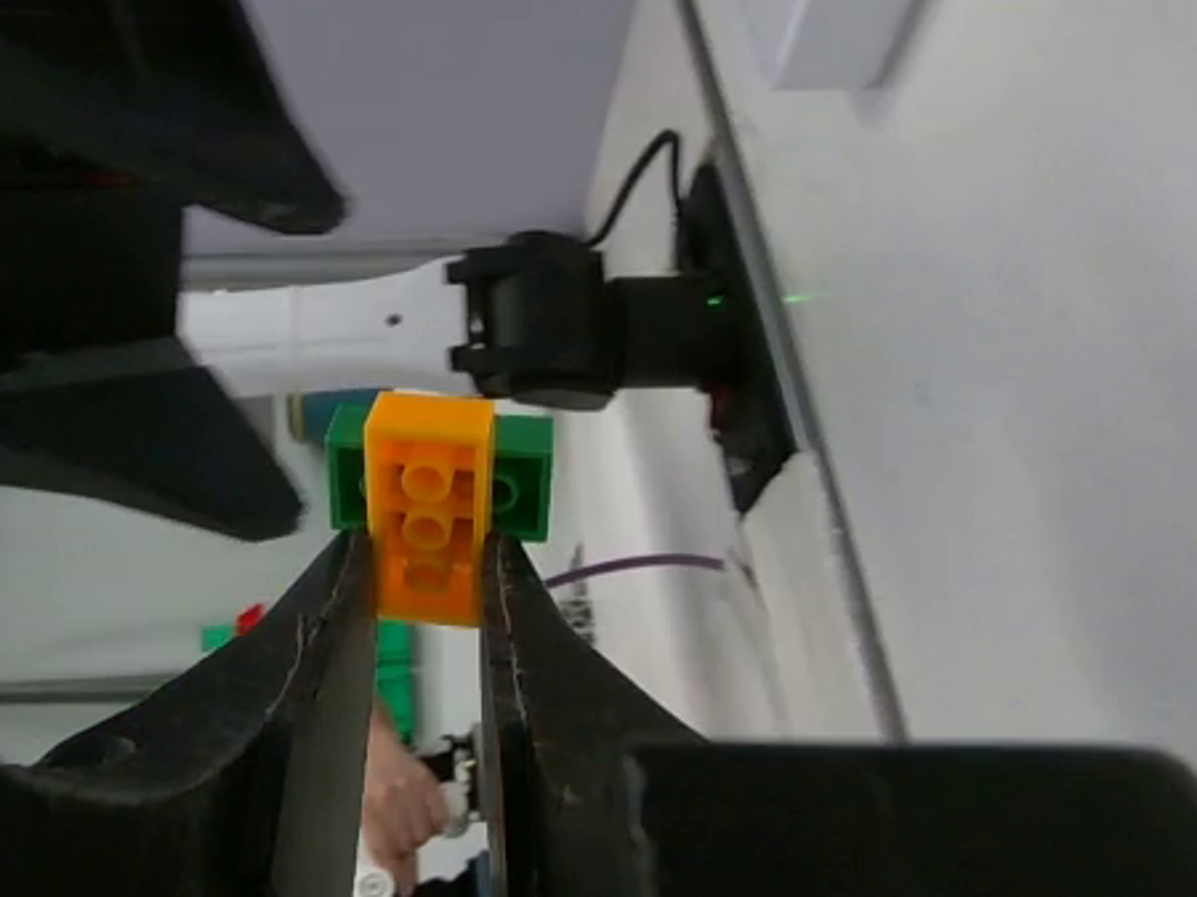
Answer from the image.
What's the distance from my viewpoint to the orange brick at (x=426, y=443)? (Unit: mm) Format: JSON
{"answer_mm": 136}

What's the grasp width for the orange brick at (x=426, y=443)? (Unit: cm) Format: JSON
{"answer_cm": 1.6}

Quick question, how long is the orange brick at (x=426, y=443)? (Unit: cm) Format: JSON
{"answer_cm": 3.1}

